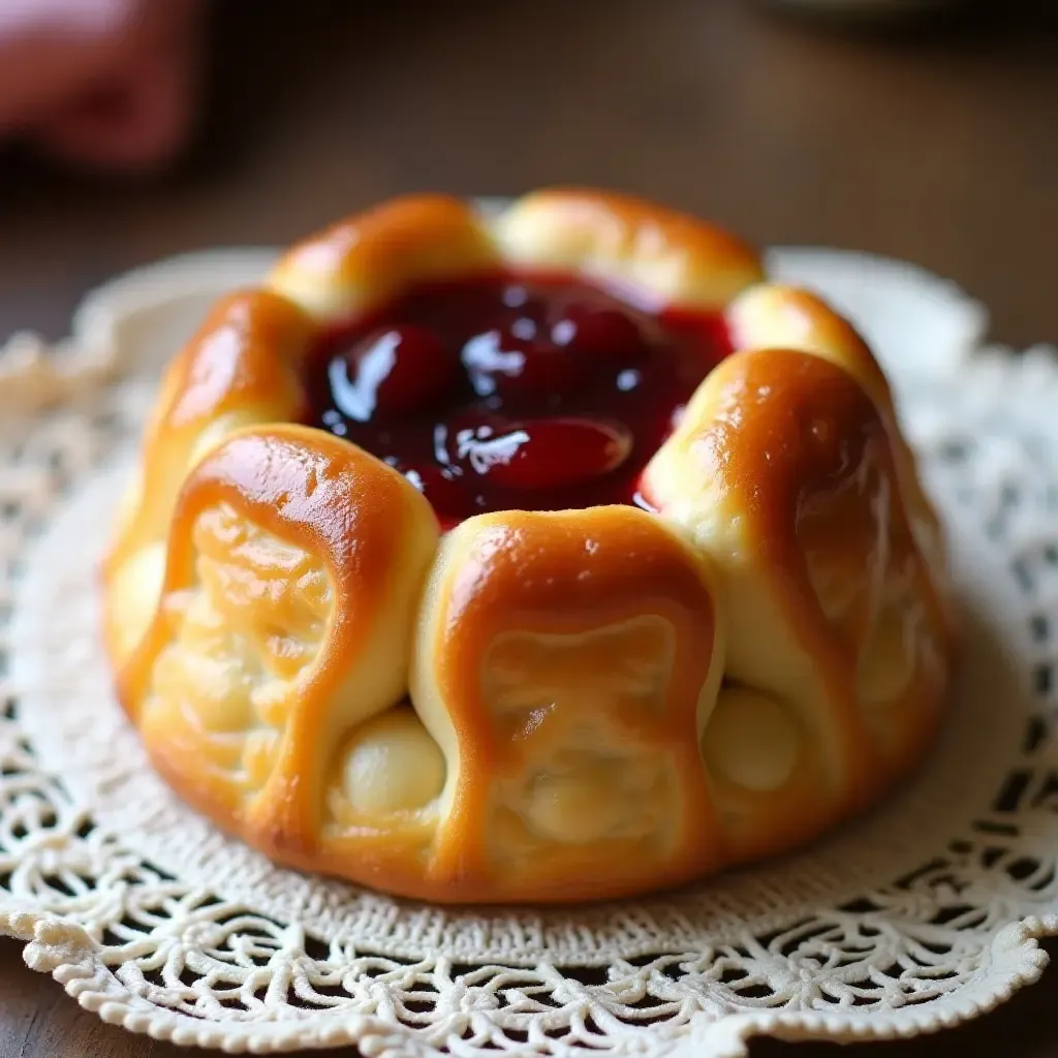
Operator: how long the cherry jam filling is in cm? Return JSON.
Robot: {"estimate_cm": 5.6}
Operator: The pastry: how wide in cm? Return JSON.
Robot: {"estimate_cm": 10.3}
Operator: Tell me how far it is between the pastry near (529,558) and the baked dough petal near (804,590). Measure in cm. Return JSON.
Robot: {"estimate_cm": 3.6}
